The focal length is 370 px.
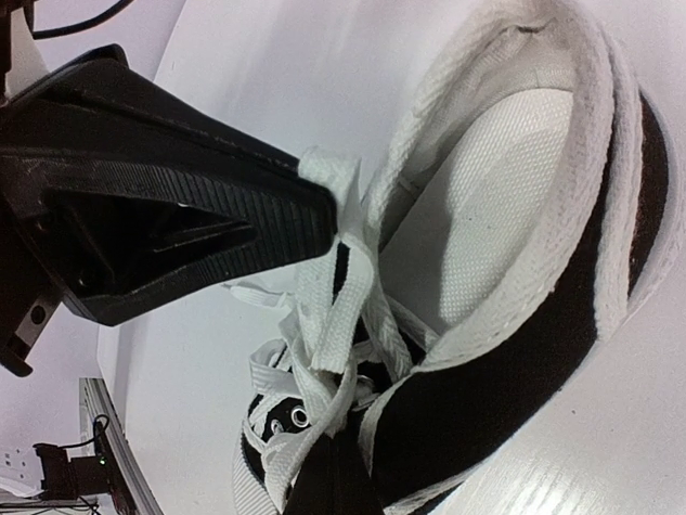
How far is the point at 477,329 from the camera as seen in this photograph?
0.06 m

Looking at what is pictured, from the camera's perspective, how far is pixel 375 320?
94 mm

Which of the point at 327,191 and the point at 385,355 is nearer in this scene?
the point at 327,191

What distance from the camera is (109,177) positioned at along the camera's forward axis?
0.06 m

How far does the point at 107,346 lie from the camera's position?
0.51m

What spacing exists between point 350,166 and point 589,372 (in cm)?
10.2

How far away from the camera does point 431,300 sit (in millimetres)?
112

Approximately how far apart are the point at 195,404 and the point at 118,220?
0.23 metres

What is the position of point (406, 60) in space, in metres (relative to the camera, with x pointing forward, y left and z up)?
(0.165, -0.032, 0.098)

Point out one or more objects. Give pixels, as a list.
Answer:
- flat white lace [326, 317]

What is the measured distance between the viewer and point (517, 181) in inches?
3.67

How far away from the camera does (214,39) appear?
343mm

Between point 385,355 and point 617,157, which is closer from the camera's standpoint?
point 617,157

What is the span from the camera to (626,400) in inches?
3.55

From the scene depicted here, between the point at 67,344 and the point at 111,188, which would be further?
the point at 67,344

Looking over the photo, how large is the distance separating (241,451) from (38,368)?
60.5cm

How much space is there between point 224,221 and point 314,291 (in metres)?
0.03

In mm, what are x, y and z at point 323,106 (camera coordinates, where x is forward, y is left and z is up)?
(203, 11, 87)
